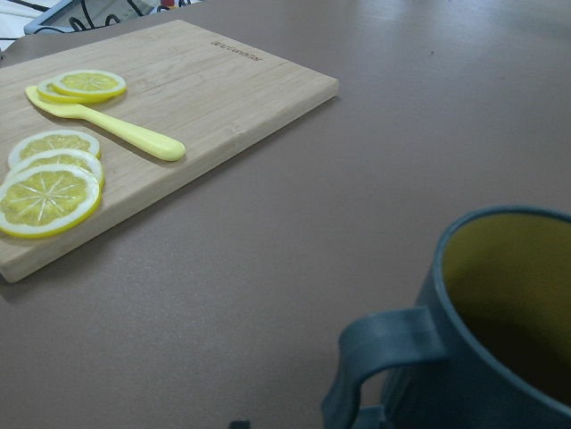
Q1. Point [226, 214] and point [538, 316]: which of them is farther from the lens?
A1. point [226, 214]

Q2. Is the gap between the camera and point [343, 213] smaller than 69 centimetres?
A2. yes

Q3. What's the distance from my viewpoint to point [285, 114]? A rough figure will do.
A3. 36 centimetres

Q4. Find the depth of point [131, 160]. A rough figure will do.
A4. 29 centimetres

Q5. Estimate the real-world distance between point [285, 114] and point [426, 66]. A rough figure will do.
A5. 23 centimetres

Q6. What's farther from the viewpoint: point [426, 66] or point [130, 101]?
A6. point [426, 66]

